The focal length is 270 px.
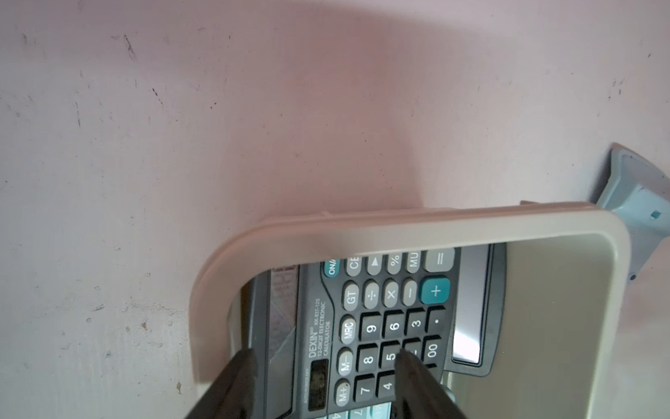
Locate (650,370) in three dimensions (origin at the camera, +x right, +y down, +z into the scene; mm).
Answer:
(495, 238, 451)

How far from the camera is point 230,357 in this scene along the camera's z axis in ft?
0.316

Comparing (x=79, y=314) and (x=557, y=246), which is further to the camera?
(x=79, y=314)

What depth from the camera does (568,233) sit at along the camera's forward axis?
0.134m

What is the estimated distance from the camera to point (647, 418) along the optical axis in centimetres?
47.4

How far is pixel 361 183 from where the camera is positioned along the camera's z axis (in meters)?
0.253

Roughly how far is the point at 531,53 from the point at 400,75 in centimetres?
14.8

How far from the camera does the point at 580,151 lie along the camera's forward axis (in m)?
0.329

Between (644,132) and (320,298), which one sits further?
(644,132)

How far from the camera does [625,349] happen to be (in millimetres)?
421

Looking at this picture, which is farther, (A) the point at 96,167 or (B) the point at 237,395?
(A) the point at 96,167

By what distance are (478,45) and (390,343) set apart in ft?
0.859

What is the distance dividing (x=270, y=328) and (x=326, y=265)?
4.6 centimetres

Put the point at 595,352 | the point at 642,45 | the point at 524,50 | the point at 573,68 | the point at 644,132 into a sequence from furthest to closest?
1. the point at 644,132
2. the point at 642,45
3. the point at 573,68
4. the point at 524,50
5. the point at 595,352

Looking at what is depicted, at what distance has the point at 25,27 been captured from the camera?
0.551ft

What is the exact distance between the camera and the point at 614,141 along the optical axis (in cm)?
34.3

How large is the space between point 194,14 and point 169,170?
0.350 feet

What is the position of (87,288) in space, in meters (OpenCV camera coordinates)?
(-0.190, 0.056, 0.201)

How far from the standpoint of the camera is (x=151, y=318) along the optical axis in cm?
21.8

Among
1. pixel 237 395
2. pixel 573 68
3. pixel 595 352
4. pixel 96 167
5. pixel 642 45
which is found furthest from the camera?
pixel 642 45

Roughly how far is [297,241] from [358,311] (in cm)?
10.5

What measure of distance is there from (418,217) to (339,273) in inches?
3.02

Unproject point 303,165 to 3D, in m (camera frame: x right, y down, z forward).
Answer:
(-0.027, -0.035, 0.235)
